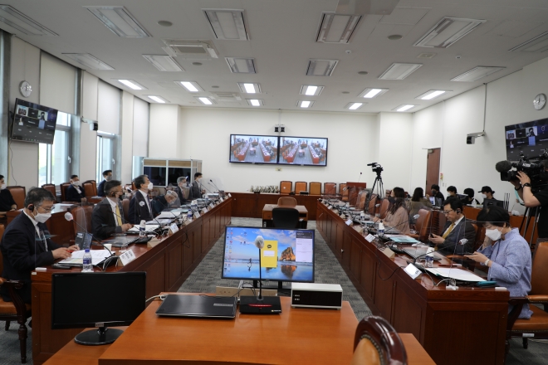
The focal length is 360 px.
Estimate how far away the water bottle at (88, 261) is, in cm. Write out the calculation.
Opposite edges: (87, 248), (87, 272)
True span ≈ 15.2 cm
Apparent span = 272 − 248 = 24 px
Distance from the camera = focal length × true span ÷ apparent span = 360 × 15.2 ÷ 24 = 228.0 cm
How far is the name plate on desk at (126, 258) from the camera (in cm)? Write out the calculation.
Opposite edges: (118, 264), (134, 253)
True span ≈ 14.1 cm
Apparent span = √((134 − 118)² + (264 − 253)²) = 19 px
Distance from the camera = focal length × true span ÷ apparent span = 360 × 14.1 ÷ 19 = 267.2 cm
